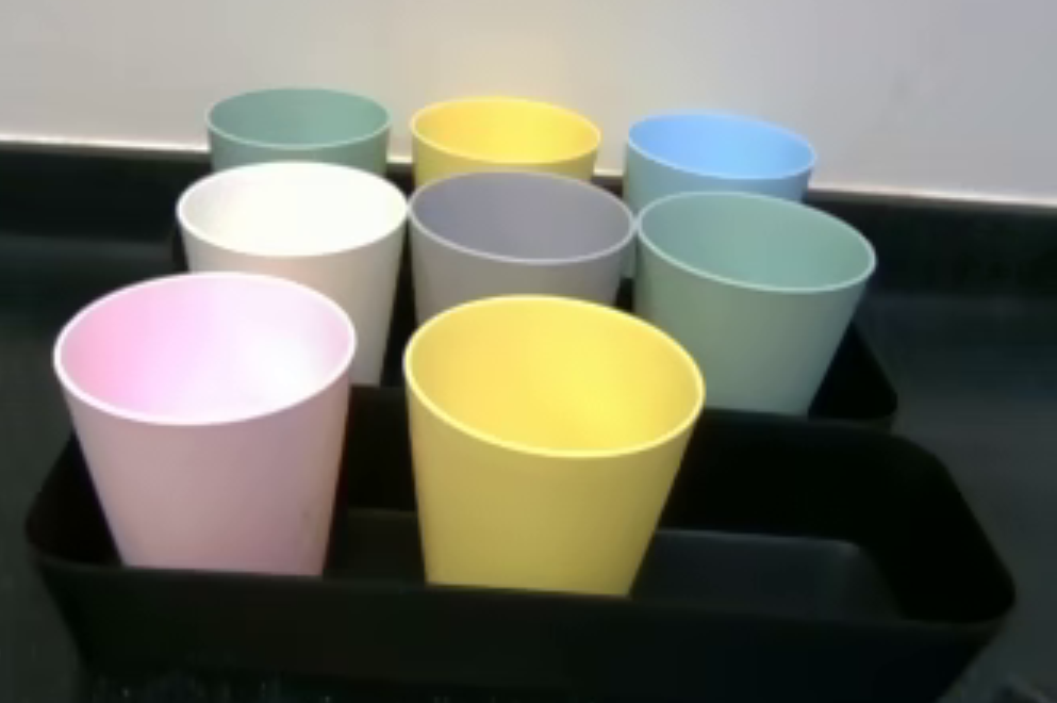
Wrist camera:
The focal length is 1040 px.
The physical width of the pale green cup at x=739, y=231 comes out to 6.9 centimeters.
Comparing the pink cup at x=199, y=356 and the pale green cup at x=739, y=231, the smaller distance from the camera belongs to the pink cup.
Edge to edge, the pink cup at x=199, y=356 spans 6.6 centimeters.
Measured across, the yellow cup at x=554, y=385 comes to 6.8 centimeters.
